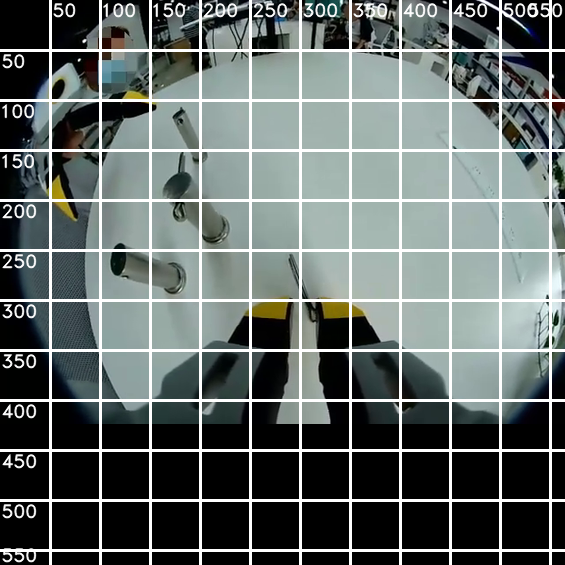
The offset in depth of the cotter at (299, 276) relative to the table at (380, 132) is -3 inches.
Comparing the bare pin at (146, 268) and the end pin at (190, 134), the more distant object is the end pin.
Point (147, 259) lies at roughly 4 inches from the camera.
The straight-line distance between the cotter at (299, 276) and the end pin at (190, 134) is 6 inches.
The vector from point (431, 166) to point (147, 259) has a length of 12 inches.
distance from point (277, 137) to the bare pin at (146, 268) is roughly 7 inches
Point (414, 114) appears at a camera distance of 10 inches.
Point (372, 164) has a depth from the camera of 7 inches.
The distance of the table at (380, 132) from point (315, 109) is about 4 inches.
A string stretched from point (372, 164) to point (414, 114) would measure 7 inches.
